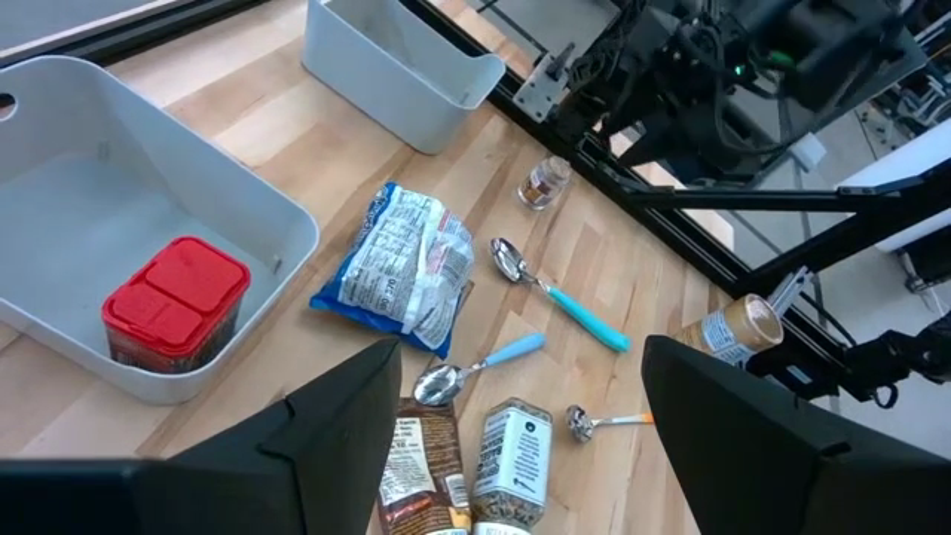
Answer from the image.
Relative to the gripper's fingertips, which is farther away, the red-lidded container at column 170, row 311 or the white bin at column 116, row 185?

white bin

If the robot picked up the red-lidded container at column 170, row 311 and carried it over to the spice jar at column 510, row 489, would it move up or down in the image?

down

Keeping the white bin at column 116, row 185 where it is, which way must the spice jar be moved to reach it, right or left?

left

Would the fingertips go beyond being level with the spice jar if the gripper moved 23 cm the way it points? Reply YES or NO.

YES

